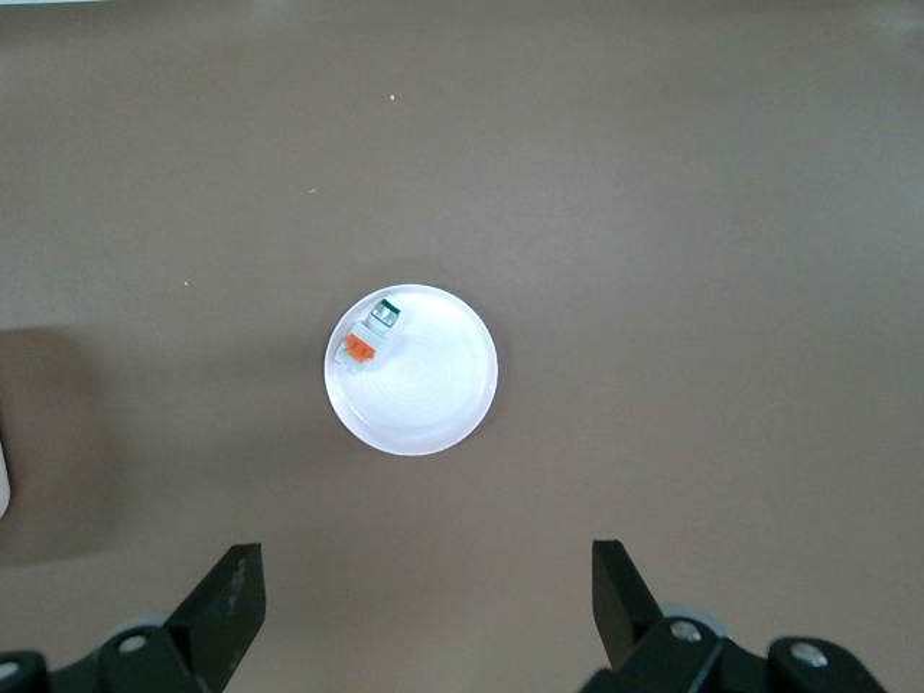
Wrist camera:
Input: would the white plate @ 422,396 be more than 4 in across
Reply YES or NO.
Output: YES
